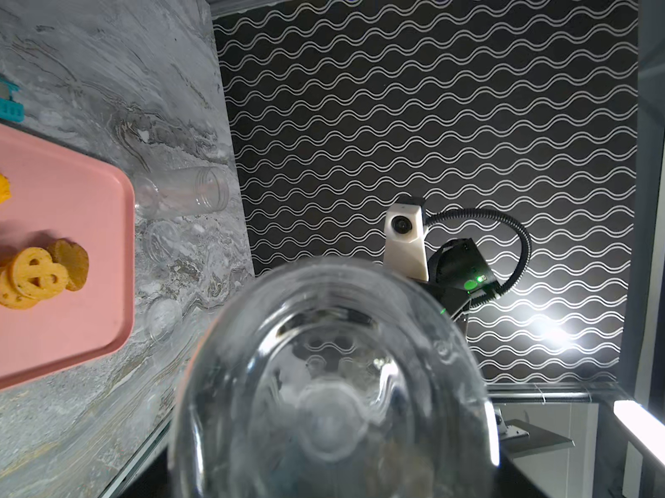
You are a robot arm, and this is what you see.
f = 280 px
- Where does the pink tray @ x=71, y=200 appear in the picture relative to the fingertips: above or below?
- In the picture, the pink tray @ x=71, y=200 is above the fingertips.
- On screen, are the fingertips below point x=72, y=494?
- No.
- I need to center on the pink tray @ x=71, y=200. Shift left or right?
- Left!
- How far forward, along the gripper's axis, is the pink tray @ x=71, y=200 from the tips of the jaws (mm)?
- Estimated 241 mm.
